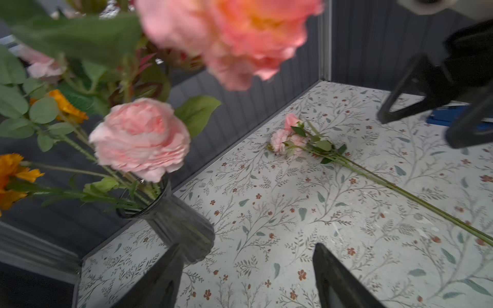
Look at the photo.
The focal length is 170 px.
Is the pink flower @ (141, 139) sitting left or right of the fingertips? left
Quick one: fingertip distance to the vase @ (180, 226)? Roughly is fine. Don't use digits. twenty-eight centimetres
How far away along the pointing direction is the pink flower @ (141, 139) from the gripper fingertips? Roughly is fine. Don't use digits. seven centimetres
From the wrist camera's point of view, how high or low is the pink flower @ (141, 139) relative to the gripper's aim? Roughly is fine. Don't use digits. up three centimetres
